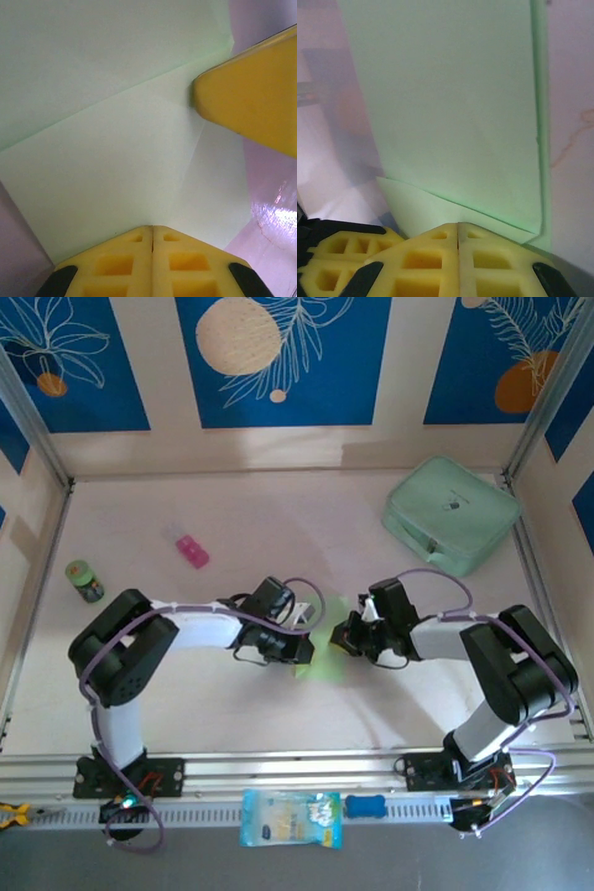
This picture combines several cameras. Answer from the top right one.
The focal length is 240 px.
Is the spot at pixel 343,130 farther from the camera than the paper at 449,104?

yes

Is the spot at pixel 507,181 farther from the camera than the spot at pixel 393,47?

no

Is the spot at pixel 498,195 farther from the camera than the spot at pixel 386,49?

no

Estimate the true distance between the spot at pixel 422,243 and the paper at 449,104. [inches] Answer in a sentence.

Going straight from the spot at pixel 422,243 to the paper at 449,104 covers 1.9 inches.

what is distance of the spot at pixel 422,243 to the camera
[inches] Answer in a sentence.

In camera coordinates, the spot at pixel 422,243 has a depth of 2.9 inches.

